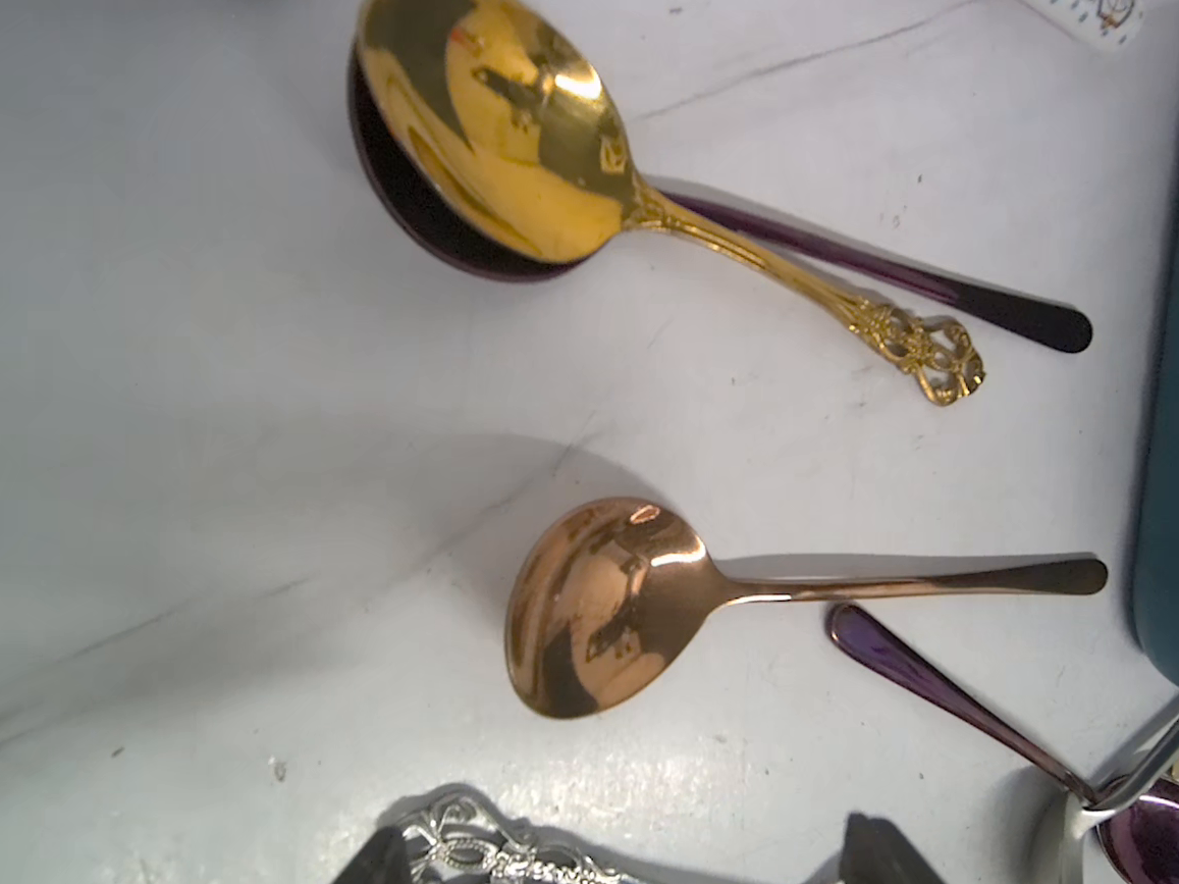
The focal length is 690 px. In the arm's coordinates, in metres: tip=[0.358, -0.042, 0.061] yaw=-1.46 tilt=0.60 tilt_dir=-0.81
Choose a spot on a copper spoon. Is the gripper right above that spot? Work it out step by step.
Copper spoon: at (608, 603)
Going straight down, the gripper lands at: (501, 704)
Offset right in the picture ~ 0.017 m
Offset up in the picture ~ 0.020 m
Picture right, in the arm's axes = (cos(yaw), sin(yaw)) = (cos(-1.46), sin(-1.46)) = (0.111, -0.994)
Picture up, in the arm's axes = (-sin(yaw), cos(yaw)) = (0.994, 0.111)
Move = offset right * picture right + offset up * picture up = 0.017 * (0.111, -0.994) + 0.020 * (0.994, 0.111) = (0.022, -0.015) m
Target = tip + move = (0.358, -0.042) + (0.022, -0.015) = (0.380, -0.057) m
Length of the move = sqrt(0.022**2 + (-0.015)**2) = 0.027 m
Lined up (within 0.02 m)? 0.027 >= 0.02, so no
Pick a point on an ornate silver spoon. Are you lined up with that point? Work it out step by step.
Ornate silver spoon: at (554, 877)
Going straight down, the gripper lands at: (501, 704)
Offset right in the picture ~ 0.011 m
Offset up in the picture ~ -0.038 m
Picture right, in the arm's axes = (cos(yaw), sin(yaw)) = (cos(-1.46), sin(-1.46)) = (0.111, -0.994)
Picture up, in the arm's axes = (-sin(yaw), cos(yaw)) = (0.994, 0.111)
Move = offset right * picture right + offset up * picture up = 0.011 * (0.111, -0.994) + (-0.038) * (0.994, 0.111) = (-0.037, -0.015) m
Target = tip + move = (0.358, -0.042) + (-0.037, -0.015) = (0.321, -0.057) m
Length of the move = sqrt((-0.037)**2 + (-0.015)**2) = 0.040 m
Lined up (within 0.02 m)? 0.040 >= 0.02, so no
